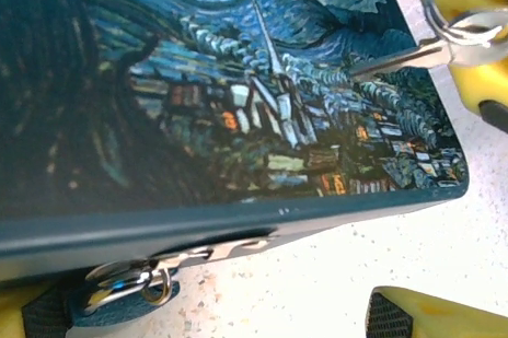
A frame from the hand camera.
(1) How far are the pincers' tips from the flat box at <185, 54>? Give it in millimeters.
Solution: 58 mm
